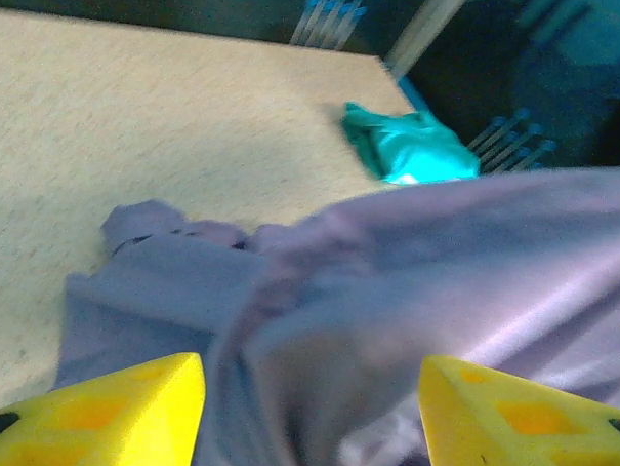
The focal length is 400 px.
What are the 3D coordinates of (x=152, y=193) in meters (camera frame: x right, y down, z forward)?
(-0.168, -0.042, 0.421)

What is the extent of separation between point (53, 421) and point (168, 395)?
18 mm

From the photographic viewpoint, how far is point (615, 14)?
1.933ft

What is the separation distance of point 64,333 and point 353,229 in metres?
0.281

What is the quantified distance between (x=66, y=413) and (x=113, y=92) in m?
0.486

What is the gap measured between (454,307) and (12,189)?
40.1 cm

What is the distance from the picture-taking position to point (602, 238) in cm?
10.7

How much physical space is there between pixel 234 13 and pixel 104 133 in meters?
0.306

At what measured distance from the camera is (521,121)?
2.357 feet

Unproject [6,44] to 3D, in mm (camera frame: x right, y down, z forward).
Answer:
(-336, -208, 431)

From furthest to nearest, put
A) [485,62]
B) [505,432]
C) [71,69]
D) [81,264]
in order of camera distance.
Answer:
[485,62], [71,69], [81,264], [505,432]

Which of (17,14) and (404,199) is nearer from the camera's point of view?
(404,199)

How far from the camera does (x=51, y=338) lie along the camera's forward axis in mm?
310

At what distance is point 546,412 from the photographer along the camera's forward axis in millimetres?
69

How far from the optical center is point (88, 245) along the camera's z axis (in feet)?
1.186

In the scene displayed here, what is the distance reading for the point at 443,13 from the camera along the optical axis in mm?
777

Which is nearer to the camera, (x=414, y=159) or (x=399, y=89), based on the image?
(x=414, y=159)

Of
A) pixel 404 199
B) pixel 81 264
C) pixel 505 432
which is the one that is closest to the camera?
pixel 505 432

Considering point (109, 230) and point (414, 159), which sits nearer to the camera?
point (109, 230)

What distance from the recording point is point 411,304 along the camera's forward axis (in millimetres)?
108

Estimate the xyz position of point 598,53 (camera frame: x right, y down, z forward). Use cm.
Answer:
(44.7, -27.6, 61.2)

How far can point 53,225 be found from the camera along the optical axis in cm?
35.6

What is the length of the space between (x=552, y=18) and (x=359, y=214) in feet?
2.366
